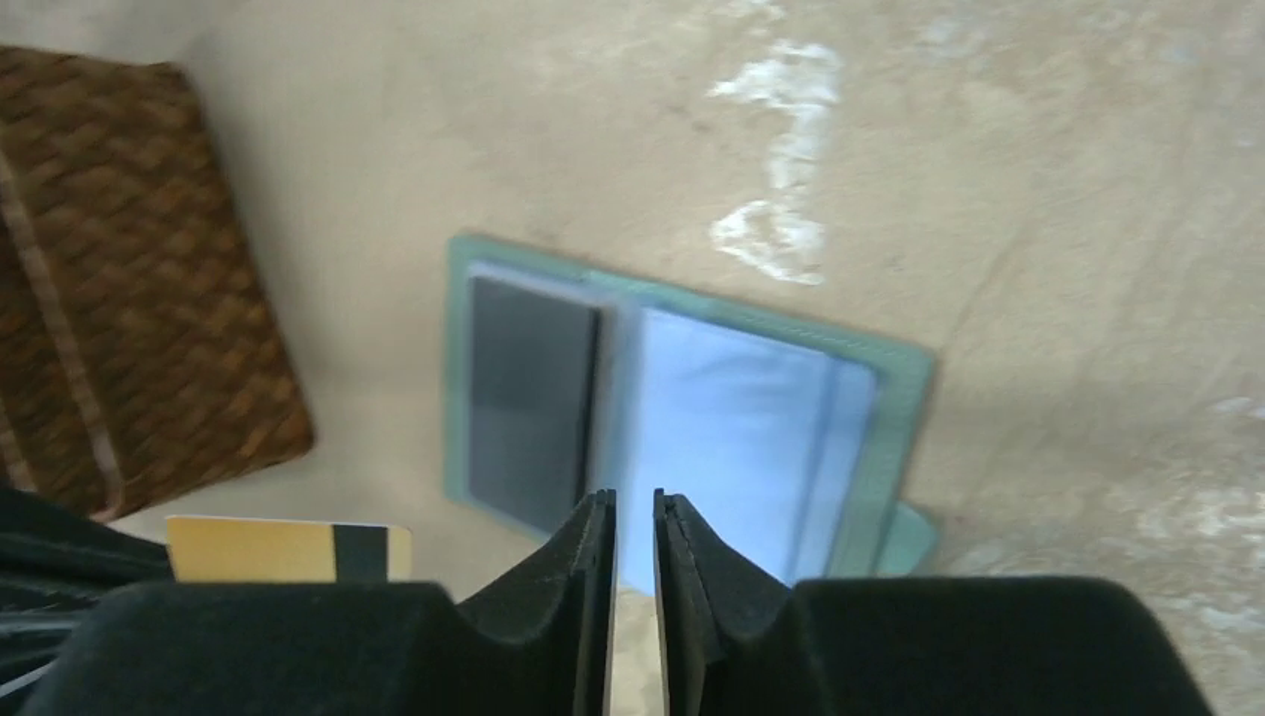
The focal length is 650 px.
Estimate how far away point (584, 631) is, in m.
0.074
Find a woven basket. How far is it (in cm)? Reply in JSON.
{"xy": [151, 399], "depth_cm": 25.1}
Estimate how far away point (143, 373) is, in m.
0.251
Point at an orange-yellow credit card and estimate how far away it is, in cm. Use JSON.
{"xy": [221, 548], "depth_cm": 15.1}
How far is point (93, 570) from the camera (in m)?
0.154
